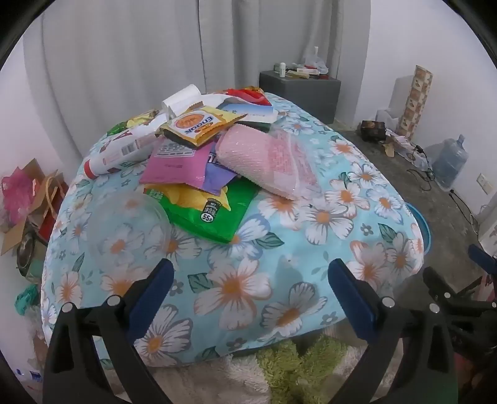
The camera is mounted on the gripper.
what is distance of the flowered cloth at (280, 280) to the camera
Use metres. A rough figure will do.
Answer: Around 0.15 metres.
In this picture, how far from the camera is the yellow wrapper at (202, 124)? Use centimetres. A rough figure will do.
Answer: Around 23 centimetres.
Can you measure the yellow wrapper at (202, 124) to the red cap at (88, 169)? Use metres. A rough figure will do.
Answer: Around 0.24 metres.
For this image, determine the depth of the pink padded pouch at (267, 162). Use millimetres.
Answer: Around 188 millimetres.
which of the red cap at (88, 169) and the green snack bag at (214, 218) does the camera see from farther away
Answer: The red cap.
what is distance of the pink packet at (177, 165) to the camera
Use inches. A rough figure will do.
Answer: Around 8 inches.
